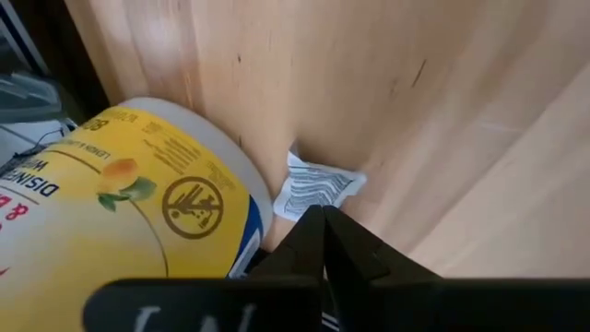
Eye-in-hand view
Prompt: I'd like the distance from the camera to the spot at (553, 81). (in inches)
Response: It's roughly 2.8in from the lens.

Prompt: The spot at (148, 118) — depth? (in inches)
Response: Estimated at 4.8in.

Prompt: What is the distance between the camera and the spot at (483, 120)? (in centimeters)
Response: Looks like 8.4cm.

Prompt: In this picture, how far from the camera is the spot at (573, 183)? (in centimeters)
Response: About 8.5cm from the camera.

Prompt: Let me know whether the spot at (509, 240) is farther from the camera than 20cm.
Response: No.

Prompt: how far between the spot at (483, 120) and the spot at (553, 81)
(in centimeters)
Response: About 1.7cm.

